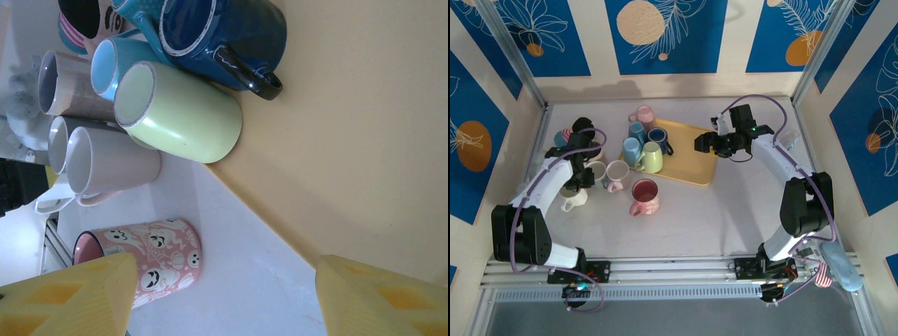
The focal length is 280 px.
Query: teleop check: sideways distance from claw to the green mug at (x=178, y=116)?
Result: left: 4.0cm
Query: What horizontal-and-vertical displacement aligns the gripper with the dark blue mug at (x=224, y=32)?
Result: left: 0.2cm, then up: 7.1cm
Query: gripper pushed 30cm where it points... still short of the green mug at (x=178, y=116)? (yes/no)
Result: no
